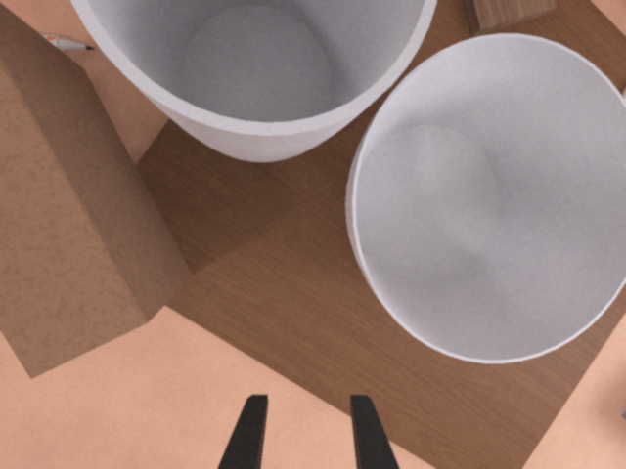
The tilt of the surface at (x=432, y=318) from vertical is 14°.
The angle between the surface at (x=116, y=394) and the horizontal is 0°.
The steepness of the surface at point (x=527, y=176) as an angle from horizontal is 73°.
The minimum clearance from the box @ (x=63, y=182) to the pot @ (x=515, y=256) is 3.3 in.
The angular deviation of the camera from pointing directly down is 10°.
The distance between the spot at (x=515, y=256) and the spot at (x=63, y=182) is 9.4 in.
